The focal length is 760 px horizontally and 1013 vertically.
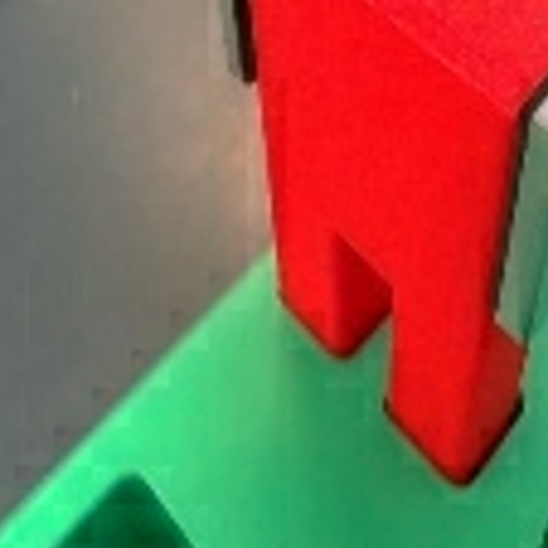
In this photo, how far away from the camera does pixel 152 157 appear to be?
0.30 m

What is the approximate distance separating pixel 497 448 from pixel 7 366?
6.67 inches

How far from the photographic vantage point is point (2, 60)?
34.2 centimetres

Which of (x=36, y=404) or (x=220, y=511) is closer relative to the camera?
(x=220, y=511)

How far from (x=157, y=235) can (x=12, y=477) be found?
0.08 metres

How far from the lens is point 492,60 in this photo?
11.0 centimetres

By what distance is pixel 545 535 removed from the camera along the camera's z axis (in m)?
0.17

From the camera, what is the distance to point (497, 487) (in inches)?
6.74

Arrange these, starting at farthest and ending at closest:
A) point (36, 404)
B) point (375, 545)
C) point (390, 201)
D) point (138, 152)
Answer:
point (138, 152), point (36, 404), point (375, 545), point (390, 201)

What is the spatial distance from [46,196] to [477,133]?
0.22 meters

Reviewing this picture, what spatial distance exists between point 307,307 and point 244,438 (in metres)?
0.03

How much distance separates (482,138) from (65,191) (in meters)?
0.22

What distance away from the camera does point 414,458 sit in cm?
17.8

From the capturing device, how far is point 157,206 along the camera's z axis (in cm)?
29.3

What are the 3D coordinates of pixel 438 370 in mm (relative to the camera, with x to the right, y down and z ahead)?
(35, 15, 156)

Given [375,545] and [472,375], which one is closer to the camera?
[472,375]

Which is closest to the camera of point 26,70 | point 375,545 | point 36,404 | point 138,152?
point 375,545

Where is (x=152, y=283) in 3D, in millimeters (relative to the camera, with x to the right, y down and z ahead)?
(-42, 3, 275)

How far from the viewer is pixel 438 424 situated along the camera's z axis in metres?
0.17

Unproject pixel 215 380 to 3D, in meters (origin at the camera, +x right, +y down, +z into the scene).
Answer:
(-0.014, 0.020, 0.194)

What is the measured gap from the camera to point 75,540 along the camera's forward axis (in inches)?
7.20

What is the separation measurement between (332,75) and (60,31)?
24.3 cm

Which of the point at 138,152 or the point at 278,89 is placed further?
the point at 138,152
